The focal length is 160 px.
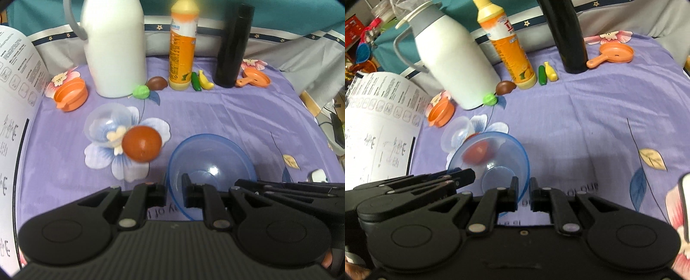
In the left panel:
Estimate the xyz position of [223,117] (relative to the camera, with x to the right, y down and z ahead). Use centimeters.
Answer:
(10.8, -4.5, 33.3)

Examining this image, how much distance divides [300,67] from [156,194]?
27.67 inches

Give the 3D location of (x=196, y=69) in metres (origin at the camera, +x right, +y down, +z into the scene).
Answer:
(0.065, -0.197, 0.426)

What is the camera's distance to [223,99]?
36.3cm

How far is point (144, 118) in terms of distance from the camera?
322mm

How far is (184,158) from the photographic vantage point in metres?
0.18

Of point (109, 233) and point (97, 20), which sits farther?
point (97, 20)

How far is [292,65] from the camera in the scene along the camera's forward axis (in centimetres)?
45.8

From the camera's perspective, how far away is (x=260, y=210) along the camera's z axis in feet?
0.21

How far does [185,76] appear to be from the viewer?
1.127ft

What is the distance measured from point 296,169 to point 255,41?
364 millimetres

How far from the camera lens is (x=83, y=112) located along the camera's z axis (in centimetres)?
32.8

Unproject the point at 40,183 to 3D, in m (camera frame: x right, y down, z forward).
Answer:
(-0.260, 0.088, 0.223)

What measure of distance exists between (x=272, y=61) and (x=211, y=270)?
2.092 ft

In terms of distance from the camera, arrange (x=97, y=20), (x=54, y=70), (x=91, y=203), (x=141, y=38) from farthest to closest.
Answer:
1. (x=54, y=70)
2. (x=141, y=38)
3. (x=97, y=20)
4. (x=91, y=203)

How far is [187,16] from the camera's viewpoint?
0.23m

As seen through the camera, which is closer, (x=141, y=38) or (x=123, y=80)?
(x=141, y=38)

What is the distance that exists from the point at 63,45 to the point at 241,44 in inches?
19.97

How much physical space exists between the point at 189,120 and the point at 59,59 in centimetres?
47.1

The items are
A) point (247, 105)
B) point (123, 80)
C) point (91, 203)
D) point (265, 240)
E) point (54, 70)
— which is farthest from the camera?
point (54, 70)

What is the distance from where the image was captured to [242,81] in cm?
38.5

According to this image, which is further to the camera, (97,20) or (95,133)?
(95,133)

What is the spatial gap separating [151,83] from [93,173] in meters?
0.24
